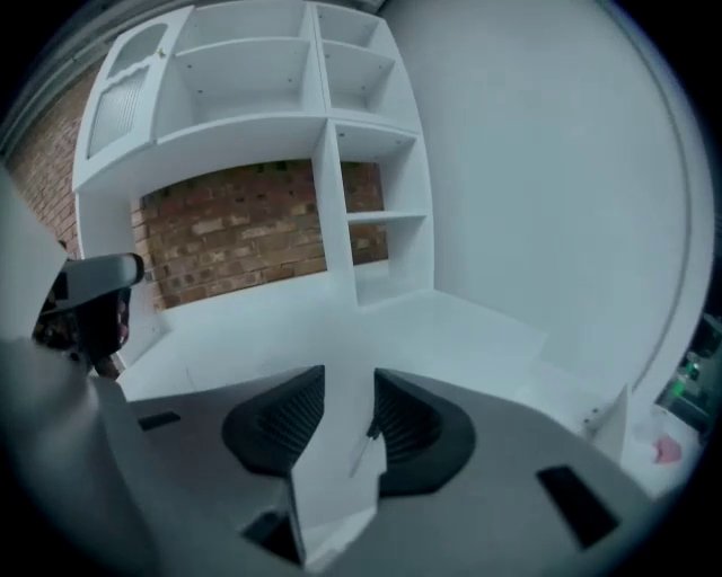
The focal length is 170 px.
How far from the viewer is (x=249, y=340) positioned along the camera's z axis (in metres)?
0.366

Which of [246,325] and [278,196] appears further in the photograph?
[278,196]

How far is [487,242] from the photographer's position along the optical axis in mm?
552

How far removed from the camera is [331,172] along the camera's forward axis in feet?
1.198

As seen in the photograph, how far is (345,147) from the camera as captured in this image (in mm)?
431

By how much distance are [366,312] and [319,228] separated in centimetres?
39.6

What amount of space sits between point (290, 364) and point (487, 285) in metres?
0.735

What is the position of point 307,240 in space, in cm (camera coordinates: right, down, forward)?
(-19.0, -18.0, 63.8)

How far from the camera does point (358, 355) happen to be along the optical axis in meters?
0.303

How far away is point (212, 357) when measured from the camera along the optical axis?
1.003 feet

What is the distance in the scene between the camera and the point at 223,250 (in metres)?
0.523

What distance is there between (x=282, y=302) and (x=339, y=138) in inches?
20.85

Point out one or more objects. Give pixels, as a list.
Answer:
- thin metal shaft [362,452]

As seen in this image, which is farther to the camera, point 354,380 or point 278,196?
point 278,196

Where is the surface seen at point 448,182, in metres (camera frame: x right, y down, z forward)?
(0.402, -0.458, 0.623)

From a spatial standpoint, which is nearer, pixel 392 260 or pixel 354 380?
pixel 354 380

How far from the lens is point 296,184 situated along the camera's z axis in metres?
0.564

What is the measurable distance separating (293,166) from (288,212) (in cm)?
18.1
